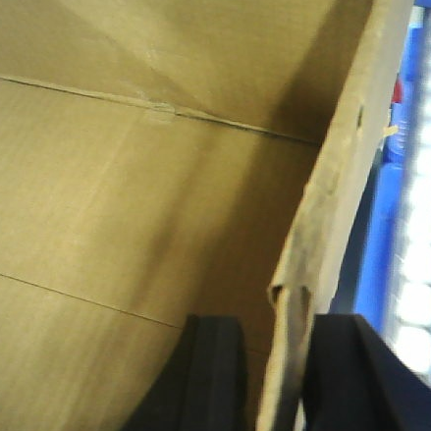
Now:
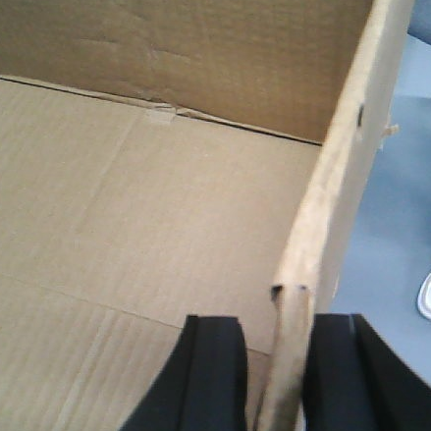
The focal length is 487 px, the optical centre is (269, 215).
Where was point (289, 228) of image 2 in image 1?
[288, 227]
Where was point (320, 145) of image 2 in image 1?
[319, 145]
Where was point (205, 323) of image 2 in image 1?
on the gripper
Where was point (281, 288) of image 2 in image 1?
moved
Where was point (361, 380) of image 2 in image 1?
on the gripper
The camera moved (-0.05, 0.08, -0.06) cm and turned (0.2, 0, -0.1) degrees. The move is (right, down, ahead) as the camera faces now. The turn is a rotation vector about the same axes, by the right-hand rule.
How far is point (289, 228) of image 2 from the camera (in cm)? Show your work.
Match in image 1: (288, 227)
Lens distortion: small
Corrected for the turn = (288, 227) rotated by (-0.2, 0, 0.1) degrees = (288, 229)
Parallax in x = 288 - 289 = -1 px, too small to triangulate
Depth ≈ 31.4 cm
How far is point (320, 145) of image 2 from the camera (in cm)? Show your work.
Match in image 1: (319, 145)
Lens distortion: small
Corrected for the turn = (319, 145) rotated by (-0.2, 0, 0.1) degrees = (319, 147)
Parallax in y = 147 - 145 = 2 px, too small to triangulate
Depth ≈ 34.3 cm
